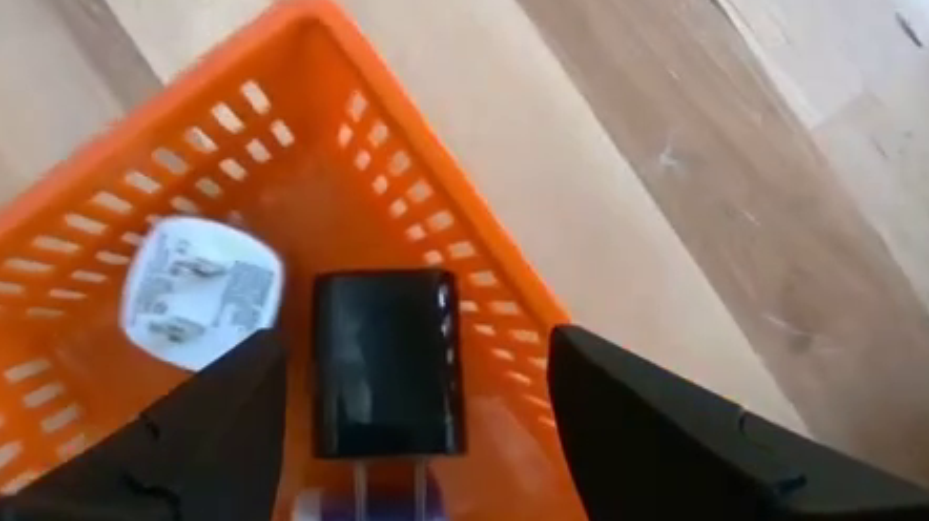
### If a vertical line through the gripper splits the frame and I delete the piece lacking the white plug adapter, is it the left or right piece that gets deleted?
Right.

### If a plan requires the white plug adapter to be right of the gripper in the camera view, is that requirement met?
No.

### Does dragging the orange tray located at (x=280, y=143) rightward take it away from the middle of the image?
No.

